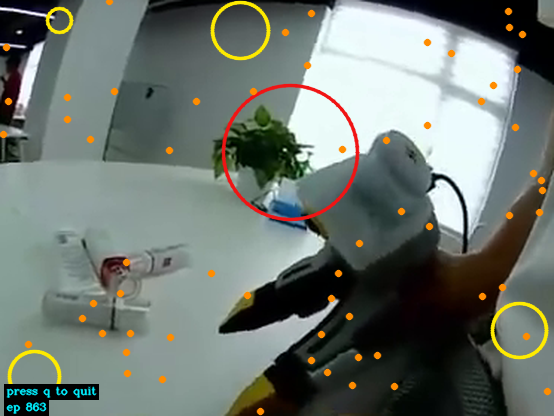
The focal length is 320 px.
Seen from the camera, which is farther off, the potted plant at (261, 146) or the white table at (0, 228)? The potted plant.
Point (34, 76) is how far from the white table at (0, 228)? 292.0 cm.
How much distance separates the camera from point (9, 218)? 44.1 cm.
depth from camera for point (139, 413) 19.4 cm.
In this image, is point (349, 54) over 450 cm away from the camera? No.
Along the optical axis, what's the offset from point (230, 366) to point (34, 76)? 192.1 cm.
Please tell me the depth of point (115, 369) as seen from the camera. 23.2 cm.
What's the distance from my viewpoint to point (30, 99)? 224.5 cm.
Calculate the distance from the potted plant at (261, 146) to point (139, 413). 105.0 cm.
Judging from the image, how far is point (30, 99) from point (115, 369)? 323.3 cm.
